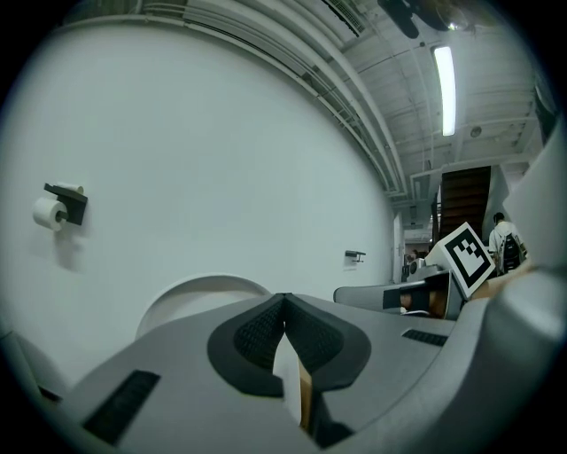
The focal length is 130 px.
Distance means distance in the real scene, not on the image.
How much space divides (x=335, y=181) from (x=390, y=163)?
1481 millimetres

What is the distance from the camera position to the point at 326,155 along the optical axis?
3.374 feet

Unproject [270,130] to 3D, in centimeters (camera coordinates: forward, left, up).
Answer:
(67.7, 6.2, 57.0)

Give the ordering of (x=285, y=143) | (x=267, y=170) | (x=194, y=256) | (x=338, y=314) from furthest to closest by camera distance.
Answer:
(x=285, y=143) → (x=267, y=170) → (x=194, y=256) → (x=338, y=314)

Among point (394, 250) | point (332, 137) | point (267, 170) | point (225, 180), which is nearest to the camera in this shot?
point (225, 180)

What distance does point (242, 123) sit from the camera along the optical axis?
0.567 metres

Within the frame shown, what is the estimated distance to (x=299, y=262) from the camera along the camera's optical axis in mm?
745

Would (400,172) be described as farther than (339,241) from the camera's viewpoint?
Yes

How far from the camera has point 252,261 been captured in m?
0.568

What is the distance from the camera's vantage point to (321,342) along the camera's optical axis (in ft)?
0.192

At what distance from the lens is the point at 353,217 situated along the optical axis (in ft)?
4.130

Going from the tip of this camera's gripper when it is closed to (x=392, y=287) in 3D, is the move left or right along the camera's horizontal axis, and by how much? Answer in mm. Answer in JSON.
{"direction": "right", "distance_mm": 103}

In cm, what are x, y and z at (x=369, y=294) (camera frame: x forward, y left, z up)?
(11.8, -9.3, -7.0)

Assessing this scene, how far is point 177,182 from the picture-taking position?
39.9 centimetres

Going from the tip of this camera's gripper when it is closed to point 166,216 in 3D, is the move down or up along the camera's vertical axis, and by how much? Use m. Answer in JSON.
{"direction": "up", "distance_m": 0.095}

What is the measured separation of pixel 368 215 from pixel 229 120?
5.958ft

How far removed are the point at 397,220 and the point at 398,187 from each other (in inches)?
48.91

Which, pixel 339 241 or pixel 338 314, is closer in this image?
pixel 338 314

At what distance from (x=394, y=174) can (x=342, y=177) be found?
163.3 cm

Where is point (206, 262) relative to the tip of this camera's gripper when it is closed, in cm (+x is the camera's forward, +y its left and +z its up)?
(34.2, 28.3, -7.2)

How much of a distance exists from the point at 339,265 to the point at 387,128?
165.5 centimetres

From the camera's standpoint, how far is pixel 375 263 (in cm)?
171.4

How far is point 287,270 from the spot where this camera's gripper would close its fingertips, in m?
0.596

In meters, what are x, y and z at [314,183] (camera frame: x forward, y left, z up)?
(0.878, -0.223, 0.307)

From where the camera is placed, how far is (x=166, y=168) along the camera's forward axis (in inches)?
14.68

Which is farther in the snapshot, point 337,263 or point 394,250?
point 394,250

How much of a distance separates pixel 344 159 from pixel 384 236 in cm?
179.6
